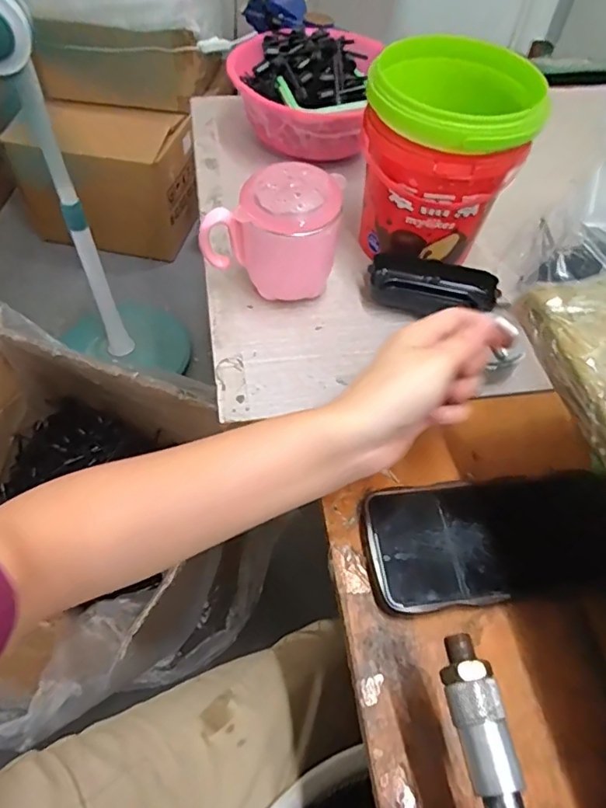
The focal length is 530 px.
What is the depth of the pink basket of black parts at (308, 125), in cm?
57.0
